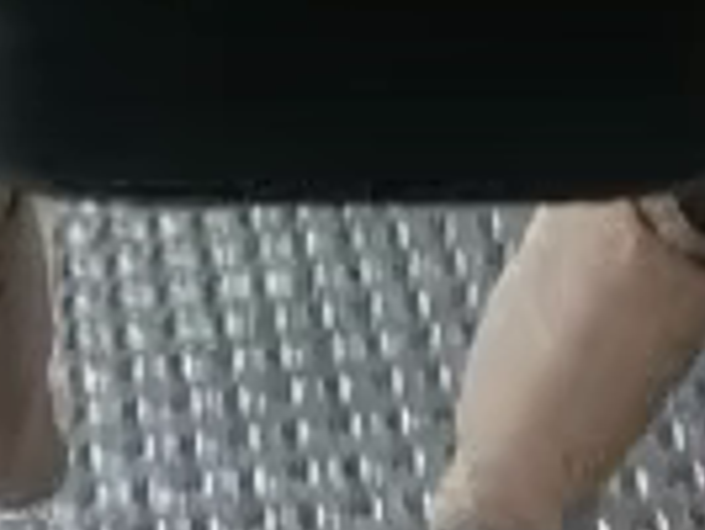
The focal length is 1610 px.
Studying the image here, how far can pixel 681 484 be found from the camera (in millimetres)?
430

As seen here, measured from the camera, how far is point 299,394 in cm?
44.4

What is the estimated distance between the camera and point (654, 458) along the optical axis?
435 millimetres

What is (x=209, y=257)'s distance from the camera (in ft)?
1.568

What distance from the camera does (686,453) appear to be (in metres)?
0.437

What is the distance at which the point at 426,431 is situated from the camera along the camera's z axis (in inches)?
17.24

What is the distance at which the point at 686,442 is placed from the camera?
0.440 m

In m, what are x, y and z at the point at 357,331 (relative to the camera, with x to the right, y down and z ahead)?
(0.001, 0.019, 0.461)

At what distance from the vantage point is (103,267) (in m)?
0.474

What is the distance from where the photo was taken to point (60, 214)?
0.487 meters
